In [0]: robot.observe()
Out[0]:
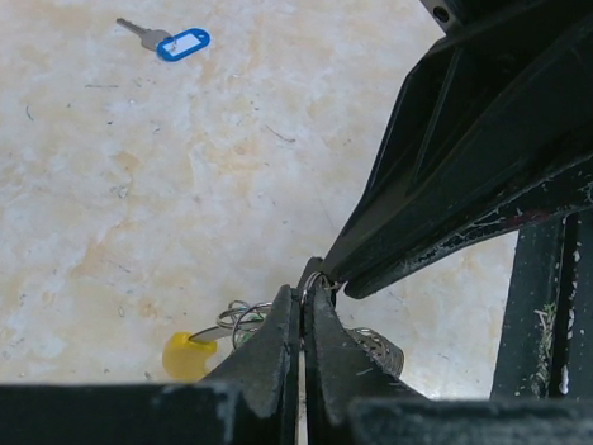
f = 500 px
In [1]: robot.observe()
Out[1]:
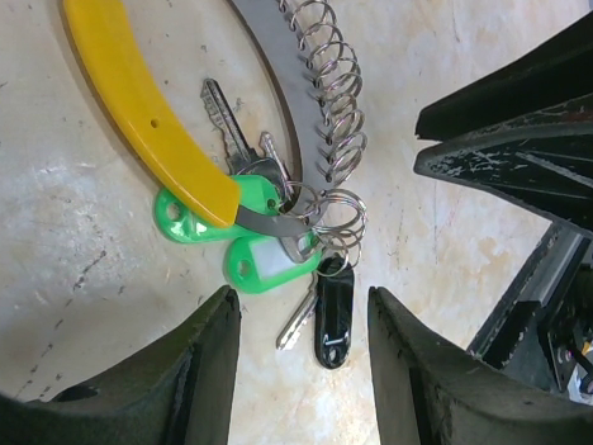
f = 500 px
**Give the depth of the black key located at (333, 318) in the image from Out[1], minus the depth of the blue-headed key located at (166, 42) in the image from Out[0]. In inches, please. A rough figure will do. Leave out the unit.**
-8

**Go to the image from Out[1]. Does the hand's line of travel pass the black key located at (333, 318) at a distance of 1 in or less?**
no

